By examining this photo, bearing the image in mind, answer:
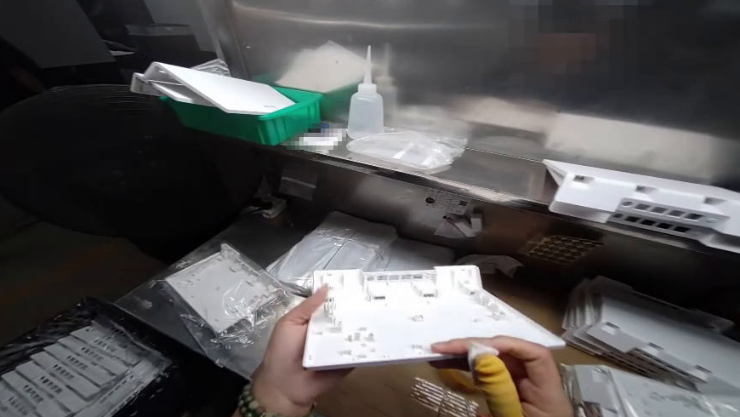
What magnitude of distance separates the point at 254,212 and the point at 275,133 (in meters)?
0.466

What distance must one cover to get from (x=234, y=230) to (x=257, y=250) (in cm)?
11.3

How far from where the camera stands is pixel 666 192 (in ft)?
1.004

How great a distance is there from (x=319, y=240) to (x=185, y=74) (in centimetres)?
50.9

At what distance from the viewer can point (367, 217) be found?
845 mm

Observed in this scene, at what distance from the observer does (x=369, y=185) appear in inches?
35.13

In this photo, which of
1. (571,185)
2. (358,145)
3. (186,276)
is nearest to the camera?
(571,185)

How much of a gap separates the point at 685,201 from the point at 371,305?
1.264 feet

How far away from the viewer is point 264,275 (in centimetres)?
60.6

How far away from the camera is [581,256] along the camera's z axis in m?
0.594

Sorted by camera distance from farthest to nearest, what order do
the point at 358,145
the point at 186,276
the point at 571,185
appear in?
1. the point at 186,276
2. the point at 358,145
3. the point at 571,185

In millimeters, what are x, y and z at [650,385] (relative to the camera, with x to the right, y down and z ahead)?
(429, 359, 411)

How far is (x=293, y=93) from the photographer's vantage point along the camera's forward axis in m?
0.536

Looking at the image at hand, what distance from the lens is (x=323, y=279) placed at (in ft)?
1.112

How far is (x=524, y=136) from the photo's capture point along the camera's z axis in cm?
44.0

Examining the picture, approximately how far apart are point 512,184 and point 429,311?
305 mm

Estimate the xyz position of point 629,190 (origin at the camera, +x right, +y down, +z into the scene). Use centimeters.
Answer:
(29.9, -2.7, 31.2)

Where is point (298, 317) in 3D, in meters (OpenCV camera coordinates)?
(-0.071, 0.142, 0.260)

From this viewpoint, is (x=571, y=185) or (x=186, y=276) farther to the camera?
(x=186, y=276)

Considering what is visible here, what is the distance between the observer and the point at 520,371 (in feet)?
0.662

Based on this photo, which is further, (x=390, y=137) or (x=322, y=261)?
(x=322, y=261)

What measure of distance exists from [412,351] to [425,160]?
0.342 m
